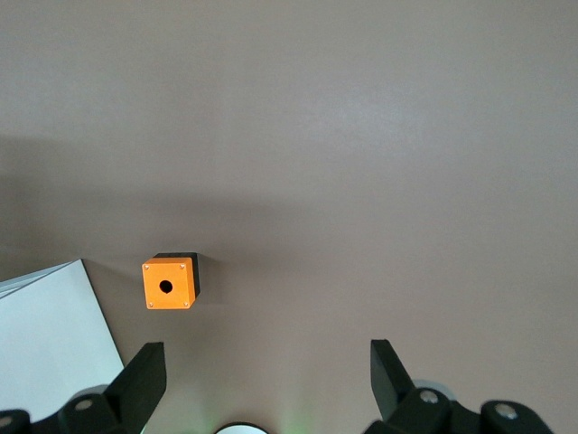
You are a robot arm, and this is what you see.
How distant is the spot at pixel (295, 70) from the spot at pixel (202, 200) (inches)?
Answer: About 10.3 inches, straight-line.
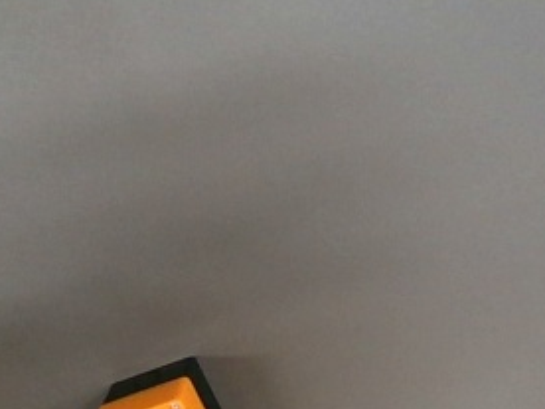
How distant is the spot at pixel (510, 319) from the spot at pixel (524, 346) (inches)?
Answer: About 1.0 inches, straight-line.
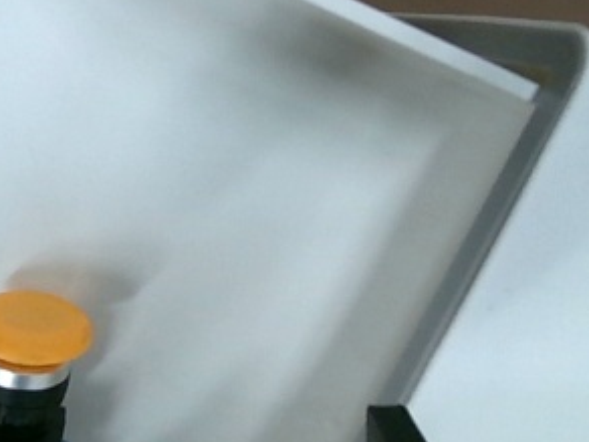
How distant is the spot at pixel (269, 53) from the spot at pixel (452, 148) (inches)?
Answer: About 2.6 inches, straight-line.
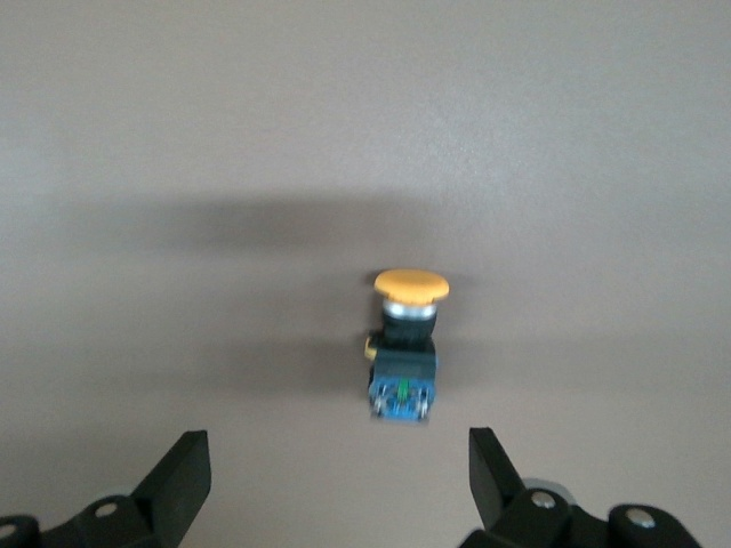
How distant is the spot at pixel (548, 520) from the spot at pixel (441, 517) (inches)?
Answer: About 8.5 inches, straight-line.
